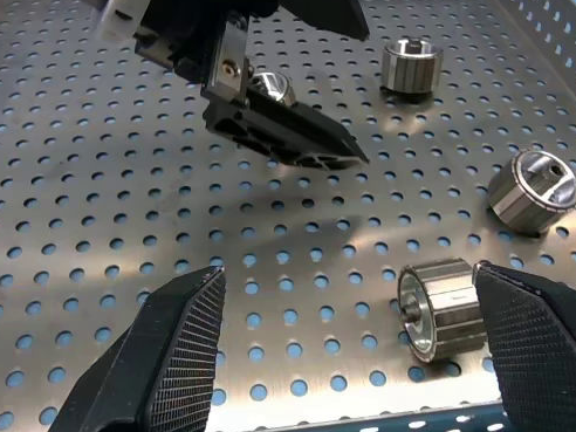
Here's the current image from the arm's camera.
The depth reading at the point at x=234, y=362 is 178 millimeters.
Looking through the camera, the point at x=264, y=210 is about 229 millimeters away.
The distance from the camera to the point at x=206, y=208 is 230 millimeters.
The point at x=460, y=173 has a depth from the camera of 247 millimeters.
